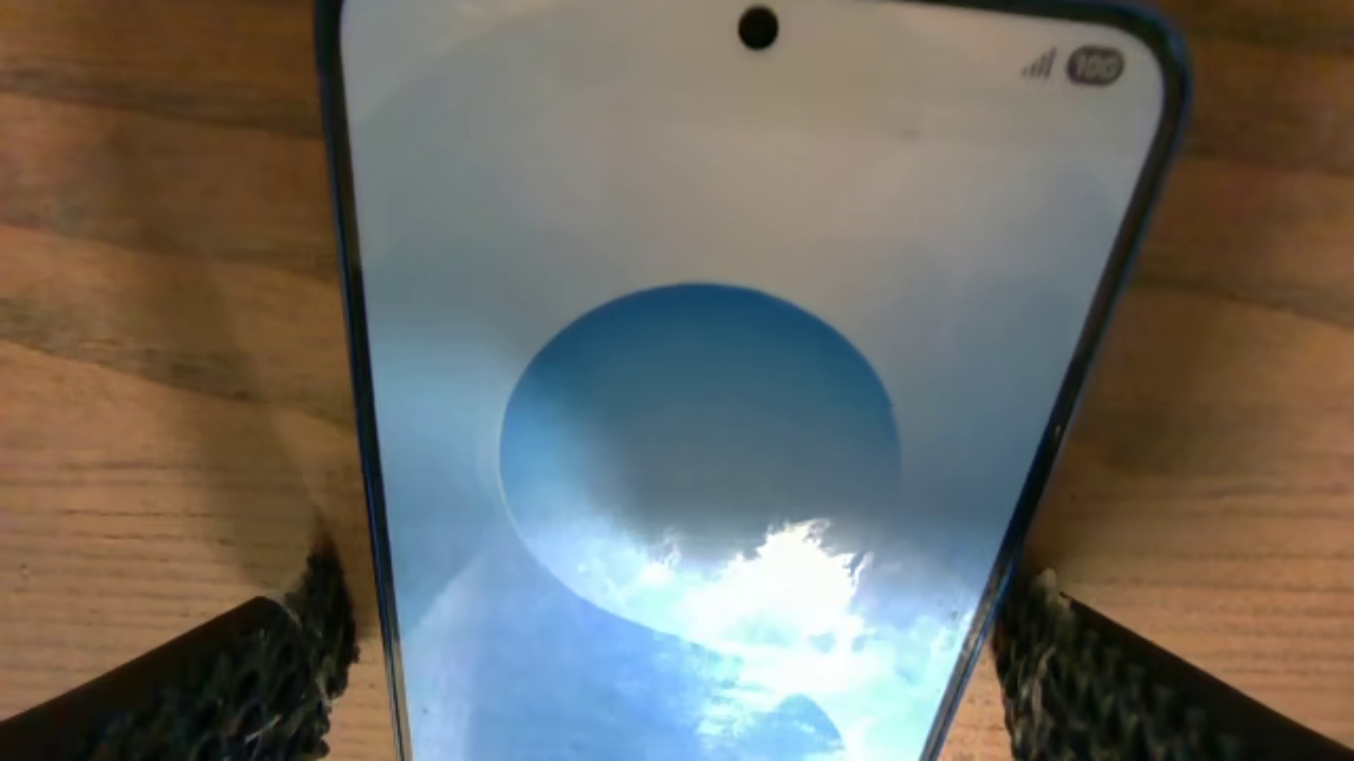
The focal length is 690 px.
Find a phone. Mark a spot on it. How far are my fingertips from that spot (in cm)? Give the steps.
Where the fingertips would meet: pixel (676, 624), depth ≈ 9.5 cm
Phone: pixel (741, 229), depth ≈ 6.4 cm
Ahead = object depth - fingertip depth = 6.4 - 9.5 = -3.1 cm
Right of the fingertips ≈ 0.6 cm
Down from the fingertips ≈ -4.8 cm
Distance = √(ahead² + right² + down²) = √((-3.1)² + 0.6² + (-4.8)²) = 5.7 cm
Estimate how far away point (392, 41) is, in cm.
5.9
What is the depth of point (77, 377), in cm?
8.0
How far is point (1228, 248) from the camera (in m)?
0.072
